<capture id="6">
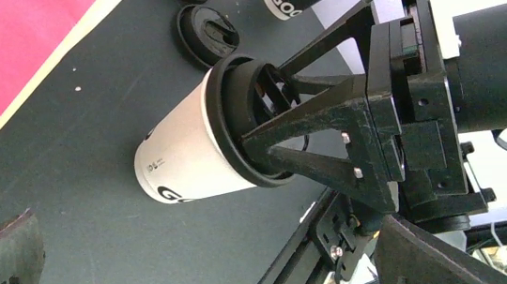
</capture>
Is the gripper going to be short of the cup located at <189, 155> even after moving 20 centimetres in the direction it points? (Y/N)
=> N
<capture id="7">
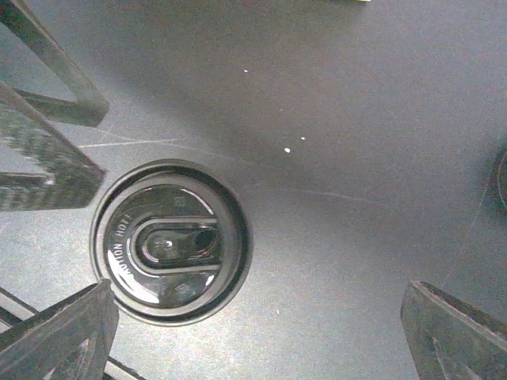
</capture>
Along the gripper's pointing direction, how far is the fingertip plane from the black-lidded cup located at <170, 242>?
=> 5.9 centimetres
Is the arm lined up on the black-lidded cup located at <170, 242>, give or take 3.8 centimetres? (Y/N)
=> N
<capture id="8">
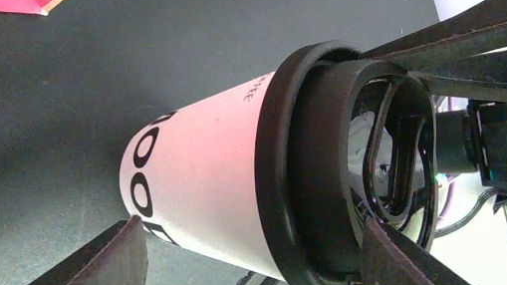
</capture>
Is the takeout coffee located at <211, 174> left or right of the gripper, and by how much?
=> left 1.4 centimetres
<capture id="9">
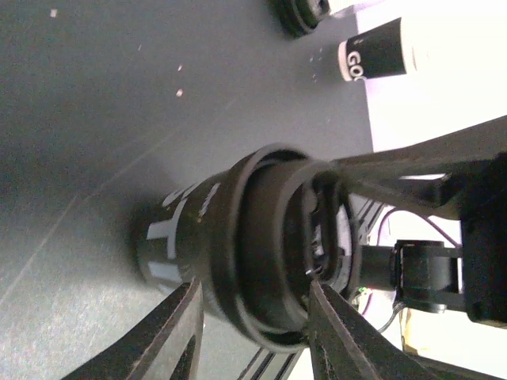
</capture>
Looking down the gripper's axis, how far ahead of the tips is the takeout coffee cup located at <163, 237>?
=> 5.0 centimetres
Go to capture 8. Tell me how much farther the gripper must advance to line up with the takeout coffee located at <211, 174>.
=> 2.9 centimetres
